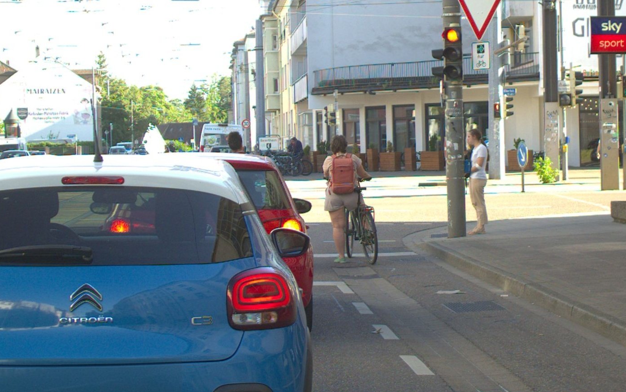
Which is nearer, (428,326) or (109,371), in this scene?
(109,371)

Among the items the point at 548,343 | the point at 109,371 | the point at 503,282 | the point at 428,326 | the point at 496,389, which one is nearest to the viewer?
the point at 109,371

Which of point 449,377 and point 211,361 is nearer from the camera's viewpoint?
point 211,361

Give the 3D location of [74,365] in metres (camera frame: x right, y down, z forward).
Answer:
(-0.85, 0.60, 5.55)

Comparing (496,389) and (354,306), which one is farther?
(354,306)

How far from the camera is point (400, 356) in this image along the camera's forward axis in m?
11.4

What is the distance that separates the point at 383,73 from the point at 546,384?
64303mm

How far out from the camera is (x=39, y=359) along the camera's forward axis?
5.56m

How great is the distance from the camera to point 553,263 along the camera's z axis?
17.5m

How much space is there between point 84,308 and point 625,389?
16.4 ft

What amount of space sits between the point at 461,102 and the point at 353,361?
59.1 metres

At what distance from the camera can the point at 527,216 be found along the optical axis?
29591mm

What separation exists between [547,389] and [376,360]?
1.75 m

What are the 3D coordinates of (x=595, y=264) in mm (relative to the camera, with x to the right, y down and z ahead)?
(3113, 746, 17079)

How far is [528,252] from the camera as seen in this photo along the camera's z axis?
62.5 feet

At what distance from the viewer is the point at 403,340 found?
12.4 m

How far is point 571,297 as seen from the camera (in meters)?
14.0

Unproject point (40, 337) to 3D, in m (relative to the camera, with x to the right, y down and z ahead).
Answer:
(-0.98, 0.50, 5.58)

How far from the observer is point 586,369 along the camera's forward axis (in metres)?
10.4

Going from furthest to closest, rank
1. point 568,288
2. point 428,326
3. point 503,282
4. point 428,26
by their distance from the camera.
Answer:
point 428,26, point 503,282, point 568,288, point 428,326

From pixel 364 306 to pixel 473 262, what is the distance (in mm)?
4042

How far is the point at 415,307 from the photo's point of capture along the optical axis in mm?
15127

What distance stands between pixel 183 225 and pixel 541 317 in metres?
8.28
